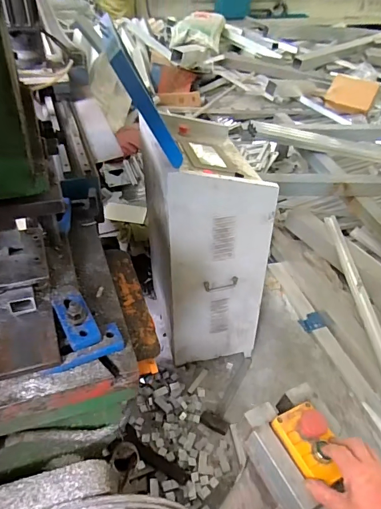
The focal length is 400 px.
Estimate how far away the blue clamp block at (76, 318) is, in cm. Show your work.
Endpoints: (66, 294), (88, 347)
Real span ≈ 10.1 cm
Apparent span = √((88 − 66)² + (347 − 294)²) = 57 px
Distance = focal length × real span / apparent span = 400 × 10.1 / 57 = 70.9 cm
